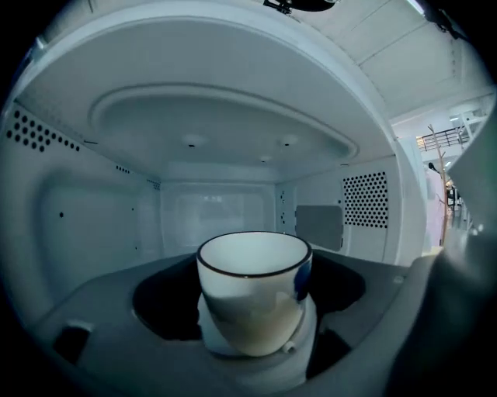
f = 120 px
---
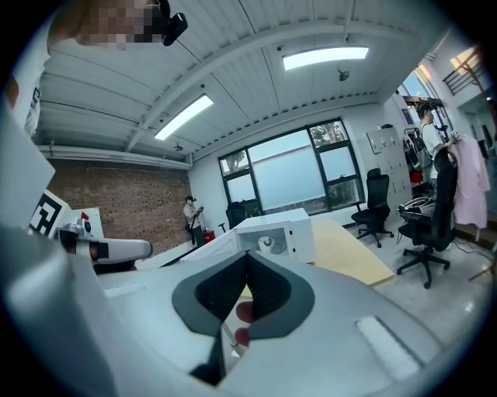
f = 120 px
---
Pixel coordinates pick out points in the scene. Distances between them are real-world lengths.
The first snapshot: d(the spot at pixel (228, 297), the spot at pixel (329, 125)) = 17.3 cm
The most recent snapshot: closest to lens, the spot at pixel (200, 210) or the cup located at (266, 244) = the cup located at (266, 244)
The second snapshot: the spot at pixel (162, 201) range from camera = 265.2 cm
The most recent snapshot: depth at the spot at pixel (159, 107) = 117.1 cm
